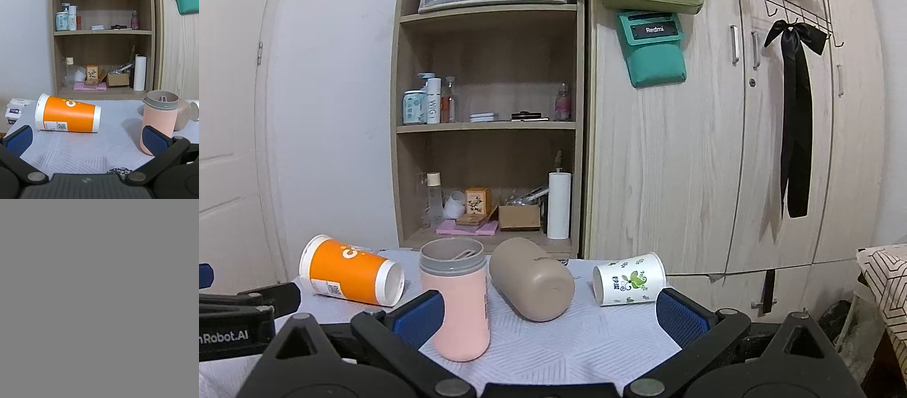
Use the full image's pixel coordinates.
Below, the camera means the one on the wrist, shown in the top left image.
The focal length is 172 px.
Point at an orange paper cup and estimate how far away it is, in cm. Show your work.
Location: (68, 116)
Endpoints: (35, 111), (100, 117)
Size in the image = √((100 - 35)² + (117 - 111)²) = 65 px
Physical size ≈ 14.0 cm
Distance = focal length × physical size / size in the image = 172 × 14.0 / 65 = 37.0 cm
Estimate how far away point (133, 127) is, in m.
0.396
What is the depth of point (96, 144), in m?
0.339
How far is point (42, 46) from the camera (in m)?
1.140
